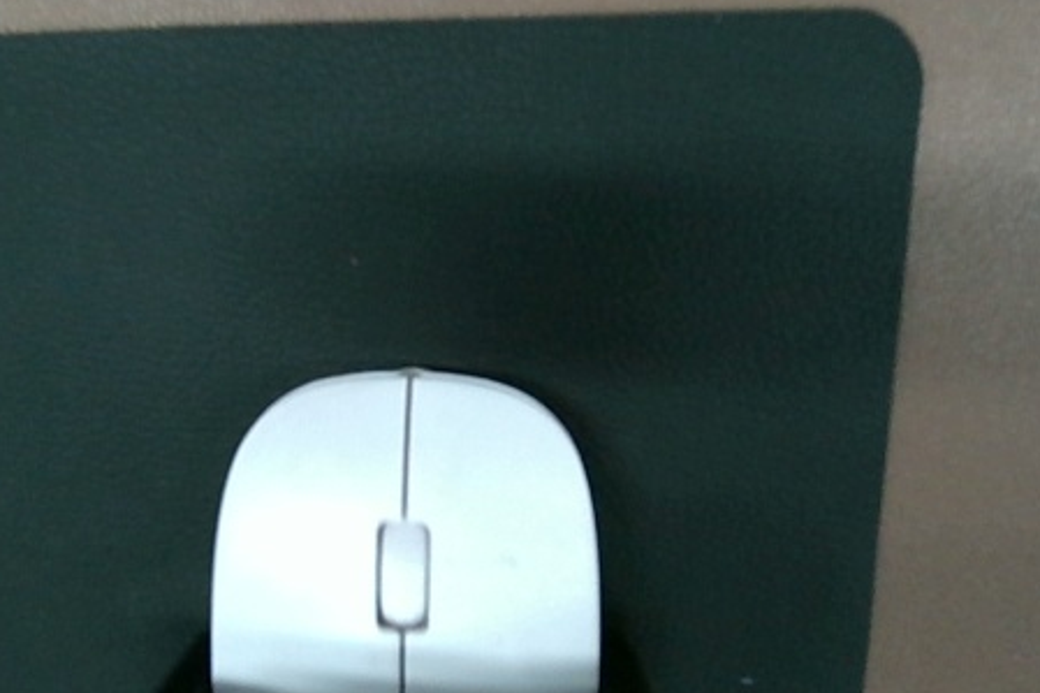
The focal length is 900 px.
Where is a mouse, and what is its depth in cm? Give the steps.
Location: (406, 596)
Endpoints: (211, 642), (598, 642)
Apparent size = 598 - 211 = 387 px
Physical size ≈ 5.4 cm
Depth = focal length · physical size / apparent size = 900 · 5.4 / 387 = 12.6 cm
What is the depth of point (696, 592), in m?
0.147
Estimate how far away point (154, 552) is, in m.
0.152
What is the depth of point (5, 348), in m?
0.146
